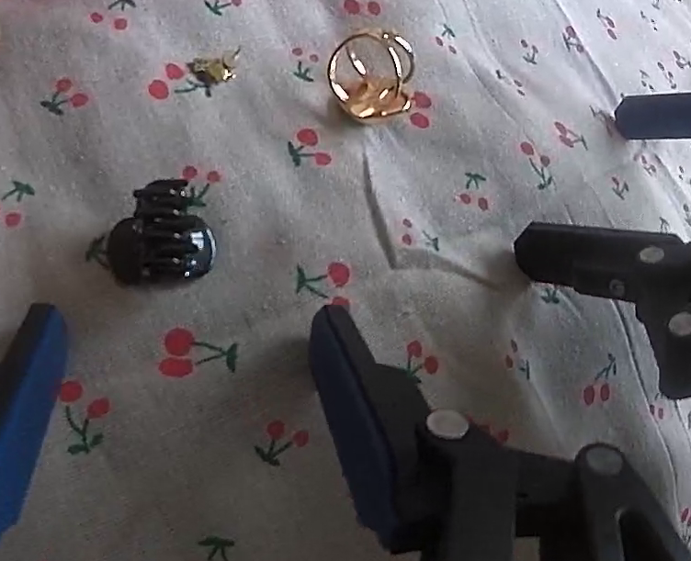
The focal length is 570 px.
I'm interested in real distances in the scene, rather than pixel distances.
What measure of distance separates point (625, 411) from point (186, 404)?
5.42 inches

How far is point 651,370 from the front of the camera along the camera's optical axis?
6.98 inches

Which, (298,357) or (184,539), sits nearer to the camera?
(184,539)

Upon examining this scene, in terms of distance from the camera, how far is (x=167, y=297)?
12.5cm

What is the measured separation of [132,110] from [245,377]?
7.4 centimetres

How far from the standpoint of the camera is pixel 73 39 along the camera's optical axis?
0.13 m

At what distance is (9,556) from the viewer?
9.1cm

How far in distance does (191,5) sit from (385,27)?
0.07 meters

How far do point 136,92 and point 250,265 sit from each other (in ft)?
0.18

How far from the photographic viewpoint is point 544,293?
0.16 meters

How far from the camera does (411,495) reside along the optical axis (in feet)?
0.25

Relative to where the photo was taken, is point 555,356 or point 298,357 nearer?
point 298,357

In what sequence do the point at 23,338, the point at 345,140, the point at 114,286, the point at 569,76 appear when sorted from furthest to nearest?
the point at 569,76, the point at 345,140, the point at 114,286, the point at 23,338

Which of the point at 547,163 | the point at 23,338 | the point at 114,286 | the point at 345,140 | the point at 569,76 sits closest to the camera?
the point at 23,338

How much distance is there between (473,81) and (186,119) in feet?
0.34

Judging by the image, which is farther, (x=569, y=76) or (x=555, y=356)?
(x=569, y=76)

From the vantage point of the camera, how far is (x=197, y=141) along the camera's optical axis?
0.14 metres

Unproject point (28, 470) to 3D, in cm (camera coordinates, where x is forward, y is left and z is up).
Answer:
(8.0, 4.9, -3.4)

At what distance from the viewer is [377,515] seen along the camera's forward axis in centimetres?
8.0

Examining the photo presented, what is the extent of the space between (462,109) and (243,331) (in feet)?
0.34

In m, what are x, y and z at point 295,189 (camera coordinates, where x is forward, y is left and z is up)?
(0.146, 0.013, 0.024)

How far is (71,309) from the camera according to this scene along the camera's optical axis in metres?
0.12

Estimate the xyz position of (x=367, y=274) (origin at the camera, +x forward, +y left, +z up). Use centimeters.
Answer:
(14.4, -0.5, 0.2)
